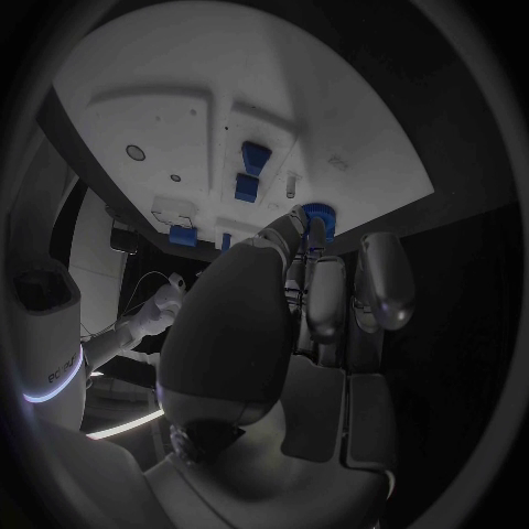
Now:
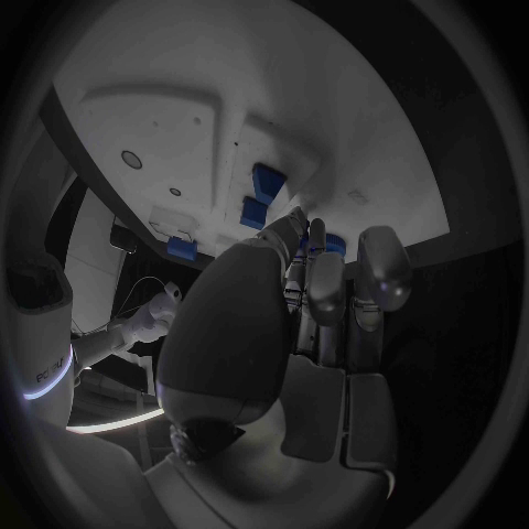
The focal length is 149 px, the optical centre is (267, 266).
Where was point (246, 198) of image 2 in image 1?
[238, 175]
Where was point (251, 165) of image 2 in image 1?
[240, 144]
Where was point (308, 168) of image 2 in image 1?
[288, 140]
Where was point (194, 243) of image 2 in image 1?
[194, 229]
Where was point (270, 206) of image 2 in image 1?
[260, 179]
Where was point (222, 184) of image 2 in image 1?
[217, 166]
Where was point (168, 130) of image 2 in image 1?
[168, 123]
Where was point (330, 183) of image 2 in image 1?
[311, 153]
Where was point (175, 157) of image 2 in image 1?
[175, 145]
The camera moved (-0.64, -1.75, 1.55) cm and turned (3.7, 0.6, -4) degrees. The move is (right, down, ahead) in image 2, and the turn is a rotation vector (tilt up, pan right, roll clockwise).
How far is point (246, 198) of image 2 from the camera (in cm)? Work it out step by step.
Same point in image 1: (238, 175)
Lens distortion: too large to triangulate
Estimated depth ≈ 12.3 cm
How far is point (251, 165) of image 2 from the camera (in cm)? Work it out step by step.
Same point in image 1: (240, 144)
Lens distortion: too large to triangulate
Estimated depth ≈ 9.2 cm
